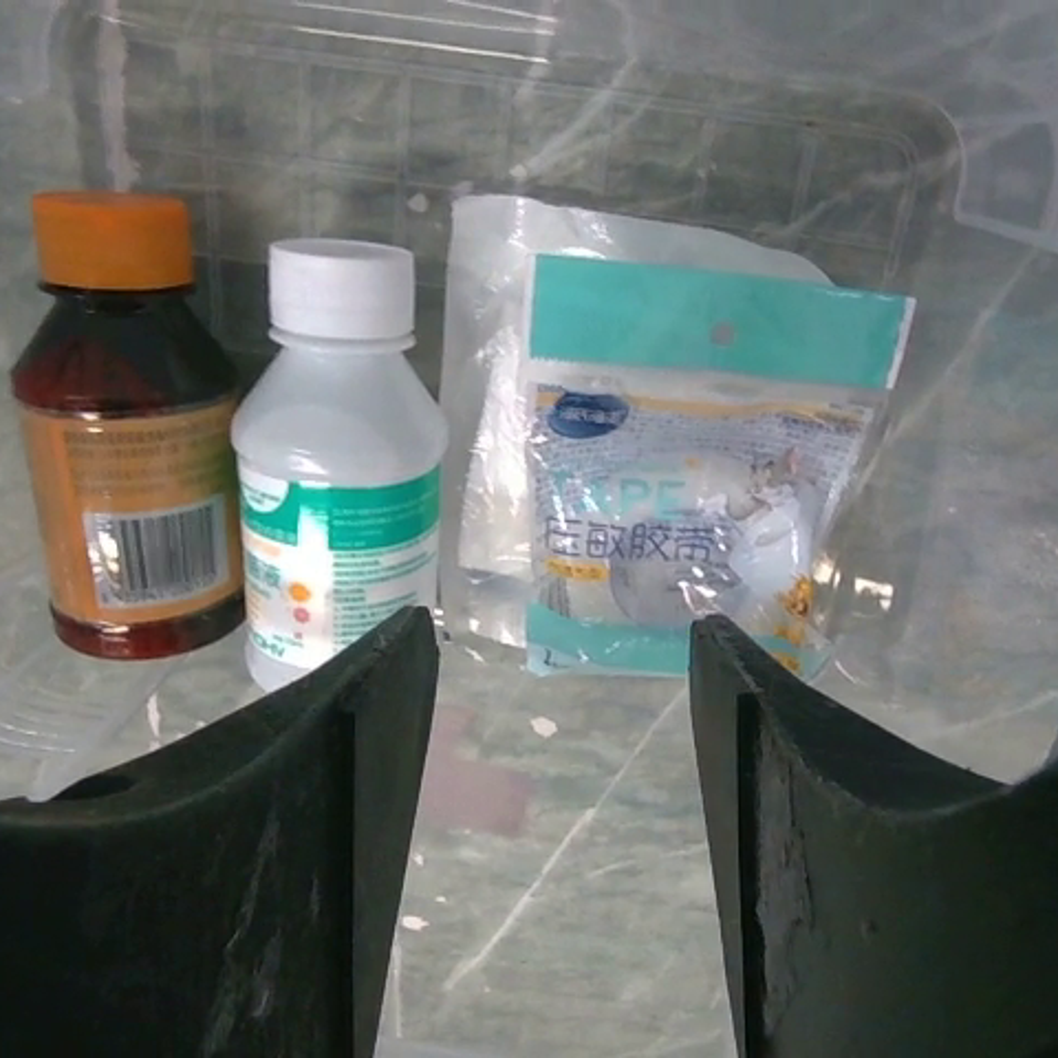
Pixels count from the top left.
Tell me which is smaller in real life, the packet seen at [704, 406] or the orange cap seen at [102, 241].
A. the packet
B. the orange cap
B.
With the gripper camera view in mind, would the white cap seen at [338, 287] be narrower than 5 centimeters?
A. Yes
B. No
A.
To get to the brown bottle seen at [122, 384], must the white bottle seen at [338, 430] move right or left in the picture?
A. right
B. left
B.
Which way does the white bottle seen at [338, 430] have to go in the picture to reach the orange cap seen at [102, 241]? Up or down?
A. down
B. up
B.
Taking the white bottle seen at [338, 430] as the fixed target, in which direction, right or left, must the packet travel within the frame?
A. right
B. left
B.
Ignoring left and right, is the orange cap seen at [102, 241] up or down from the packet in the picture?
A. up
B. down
A.
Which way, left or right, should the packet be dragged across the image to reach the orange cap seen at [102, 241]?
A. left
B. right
A.
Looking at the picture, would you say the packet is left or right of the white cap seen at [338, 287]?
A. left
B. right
B.
